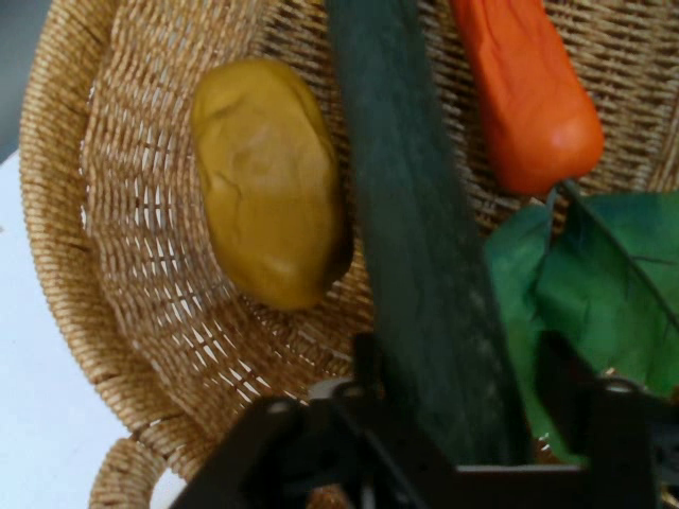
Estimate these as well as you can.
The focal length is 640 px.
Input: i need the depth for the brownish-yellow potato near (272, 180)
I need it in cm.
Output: roughly 22.2 cm
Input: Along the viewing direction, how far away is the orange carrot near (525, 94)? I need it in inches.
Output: roughly 9.0 in
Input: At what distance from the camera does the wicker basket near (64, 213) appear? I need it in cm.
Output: roughly 23.5 cm
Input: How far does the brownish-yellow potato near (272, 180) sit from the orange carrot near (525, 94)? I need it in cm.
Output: roughly 9.5 cm
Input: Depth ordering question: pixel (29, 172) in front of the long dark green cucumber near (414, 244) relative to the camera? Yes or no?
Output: no
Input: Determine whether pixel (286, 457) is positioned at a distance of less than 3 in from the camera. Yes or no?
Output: no
